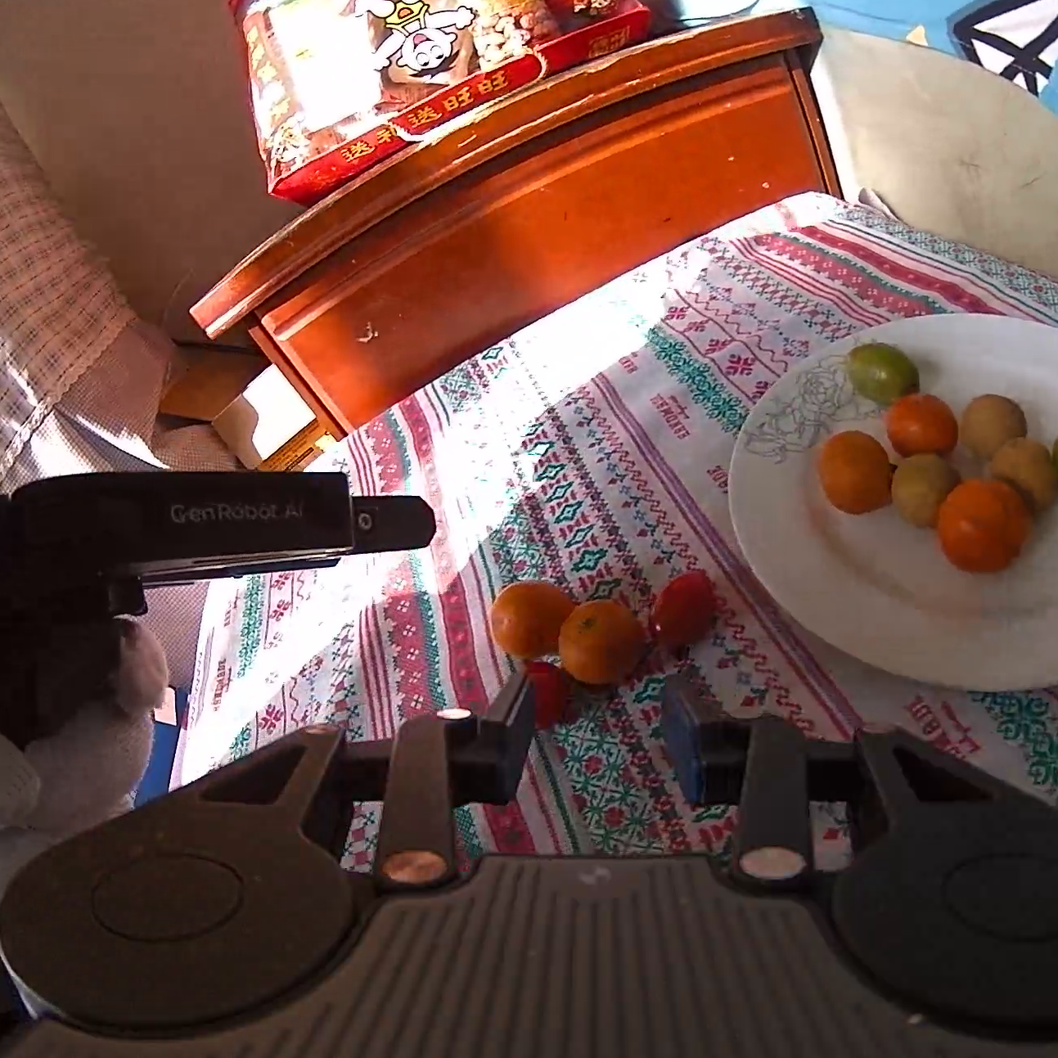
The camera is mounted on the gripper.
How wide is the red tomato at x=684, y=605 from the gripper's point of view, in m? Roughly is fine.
Approximately 0.02 m
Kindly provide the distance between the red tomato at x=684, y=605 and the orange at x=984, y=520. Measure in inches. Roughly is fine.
Approximately 4 in
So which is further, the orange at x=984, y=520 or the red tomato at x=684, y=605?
The red tomato
